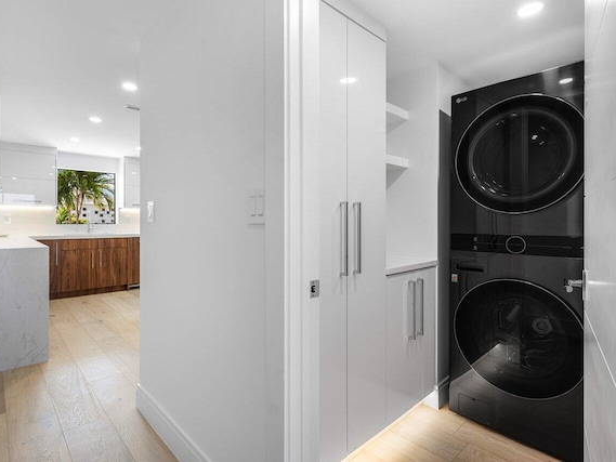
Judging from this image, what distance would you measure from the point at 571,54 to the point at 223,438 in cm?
280

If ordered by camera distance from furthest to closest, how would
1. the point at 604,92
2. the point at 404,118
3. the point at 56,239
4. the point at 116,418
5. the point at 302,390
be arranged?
1. the point at 56,239
2. the point at 404,118
3. the point at 116,418
4. the point at 302,390
5. the point at 604,92

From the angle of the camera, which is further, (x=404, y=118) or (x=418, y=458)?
(x=404, y=118)

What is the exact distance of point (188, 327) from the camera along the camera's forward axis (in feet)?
5.11

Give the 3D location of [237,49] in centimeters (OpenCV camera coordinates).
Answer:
(-26, -66, 125)

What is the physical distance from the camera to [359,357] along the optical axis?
166cm

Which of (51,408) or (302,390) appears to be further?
(51,408)

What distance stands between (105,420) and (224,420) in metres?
1.04

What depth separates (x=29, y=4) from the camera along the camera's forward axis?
67.4 inches

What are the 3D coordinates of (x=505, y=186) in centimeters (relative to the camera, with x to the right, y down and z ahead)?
(106, -24, 190)

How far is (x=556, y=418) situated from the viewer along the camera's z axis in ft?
5.63

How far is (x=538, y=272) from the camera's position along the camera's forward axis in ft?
5.87

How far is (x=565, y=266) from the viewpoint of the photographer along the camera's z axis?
1.71 metres

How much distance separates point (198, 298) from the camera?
1485mm

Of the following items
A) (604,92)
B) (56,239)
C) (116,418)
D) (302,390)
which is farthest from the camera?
(56,239)

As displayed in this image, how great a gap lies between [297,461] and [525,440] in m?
1.40

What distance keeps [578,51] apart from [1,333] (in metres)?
4.38

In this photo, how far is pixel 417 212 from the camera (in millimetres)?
2315

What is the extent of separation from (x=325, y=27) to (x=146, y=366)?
1997mm

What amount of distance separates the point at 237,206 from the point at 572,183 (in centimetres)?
157

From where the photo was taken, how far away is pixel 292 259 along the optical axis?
3.54ft

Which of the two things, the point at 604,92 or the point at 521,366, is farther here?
the point at 521,366

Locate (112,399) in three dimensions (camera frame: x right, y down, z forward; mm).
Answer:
(-1226, 1056, 2126)
